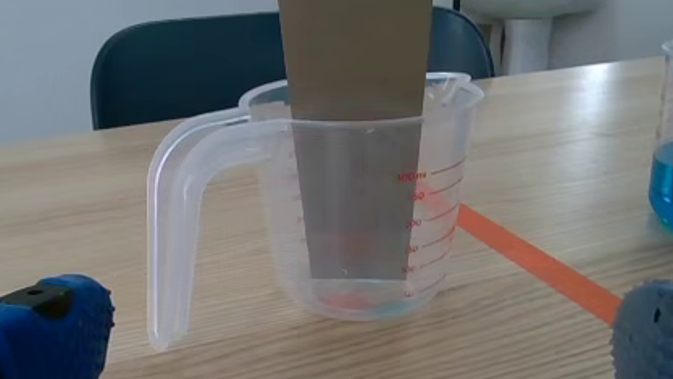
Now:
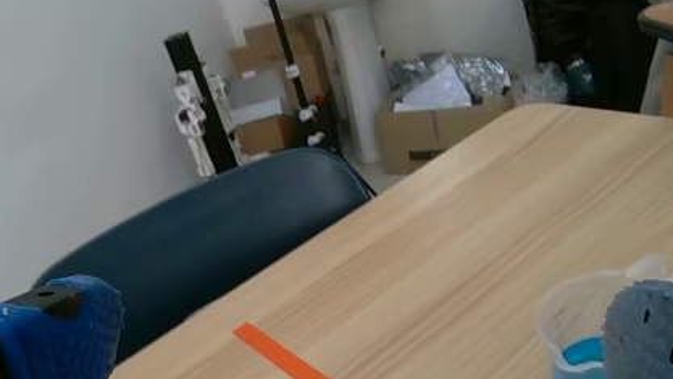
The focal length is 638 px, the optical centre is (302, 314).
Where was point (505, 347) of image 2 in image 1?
[602, 168]
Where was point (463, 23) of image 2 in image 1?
hidden
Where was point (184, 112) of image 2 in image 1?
hidden
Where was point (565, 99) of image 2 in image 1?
out of view
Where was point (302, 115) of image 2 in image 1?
hidden
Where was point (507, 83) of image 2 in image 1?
hidden
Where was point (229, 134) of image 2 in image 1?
hidden
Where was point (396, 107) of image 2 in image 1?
hidden
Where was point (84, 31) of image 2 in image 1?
out of view
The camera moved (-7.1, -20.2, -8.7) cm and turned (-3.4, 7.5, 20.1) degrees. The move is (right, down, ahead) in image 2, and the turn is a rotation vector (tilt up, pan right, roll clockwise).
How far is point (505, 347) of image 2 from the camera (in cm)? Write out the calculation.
Same point in image 1: (602, 168)
Lens distortion: small
Corrected for the turn = (602, 168) rotated by (3.4, -7.5, -20.1) degrees = (440, 58)
Parallax in y = 58 − 347 = -289 px
Pixels from centre = 58 − 314 = -256 px
Depth = (focal length × move down − pixels from centre × move ahead) ÷ parallax = (638 × (-20.2) − (-256) × (-8.7)) ÷ (-289) = (-12887.6 − 2227.2) ÷ (-289) = -15114.8 ÷ (-289) = 52.3 cm
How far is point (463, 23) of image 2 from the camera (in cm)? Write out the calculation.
Same point in image 1: hidden, so can't triangulate
Depth by eye ≈ 239.0 cm
